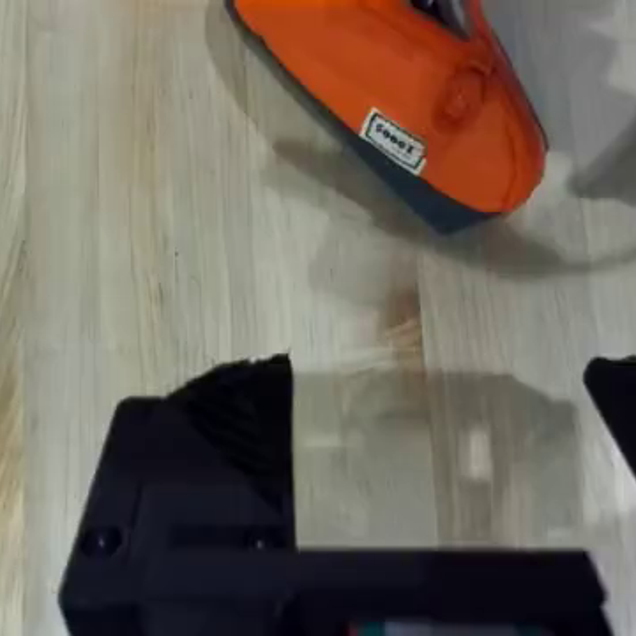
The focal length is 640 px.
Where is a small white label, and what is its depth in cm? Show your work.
Location: (384, 133)
Opposite edges: (364, 121), (425, 163)
Apparent size = √((425 - 364)² + (163 - 121)²) = 74 px
True size ≈ 3.8 cm
Distance from the camera = focal length × true size / apparent size = 640 × 3.8 / 74 = 32.9 cm
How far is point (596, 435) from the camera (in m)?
0.335
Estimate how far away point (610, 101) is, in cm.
35.8
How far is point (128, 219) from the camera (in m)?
0.378
